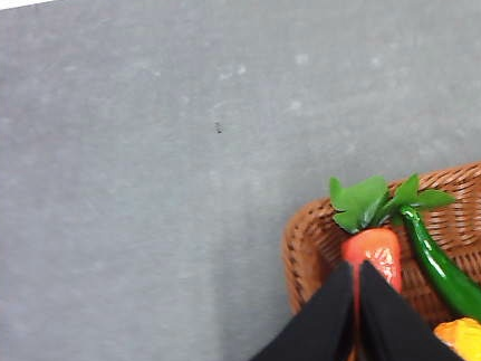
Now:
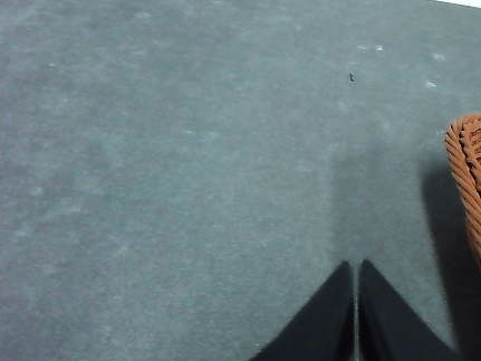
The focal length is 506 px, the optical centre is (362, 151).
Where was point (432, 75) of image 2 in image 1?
[297, 90]
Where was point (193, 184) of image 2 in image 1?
[93, 334]
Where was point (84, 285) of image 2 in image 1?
out of view
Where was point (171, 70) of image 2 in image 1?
[44, 194]
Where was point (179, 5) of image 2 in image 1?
[33, 90]
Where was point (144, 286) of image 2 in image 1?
out of view
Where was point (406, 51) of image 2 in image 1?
[269, 64]
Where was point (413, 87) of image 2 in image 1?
[279, 116]
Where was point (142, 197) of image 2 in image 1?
out of view
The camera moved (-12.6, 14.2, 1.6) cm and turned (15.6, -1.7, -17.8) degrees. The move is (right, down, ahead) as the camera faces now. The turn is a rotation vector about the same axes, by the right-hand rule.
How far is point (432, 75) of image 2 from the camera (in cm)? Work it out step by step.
In image 1: (297, 90)
Lens distortion: small
With the camera's turn undone = (297, 90) rotated by (-15.6, 1.7, 17.8) degrees = (312, 212)
Parallax in y = 212 − 75 = 137 px
Pixels from centre = 212 − 151 = 61 px
Depth = (focal length × move down − pixels from centre × move ahead) ÷ parallax = (506 × 14.2 − 61 × 1.6) ÷ 137 = (7185.2 − 97.6) ÷ 137 = 7087.6 ÷ 137 = 51.7 cm
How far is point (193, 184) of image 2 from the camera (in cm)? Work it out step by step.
In image 1: (93, 334)
Lens distortion: small
With the camera's turn undone = (93, 334) rotated by (-15.6, 1.7, 17.8) degrees = (11, 398)
Parallax in y = 398 − 184 = 214 px
Pixels from centre = 398 − 151 = 247 px
Depth = (focal length × move down − pixels from centre × move ahead) ÷ parallax = (506 × 14.2 − 247 × 1.6) ÷ 214 = (7185.2 − 395.2) ÷ 214 = 6790 ÷ 214 = 31.7 cm
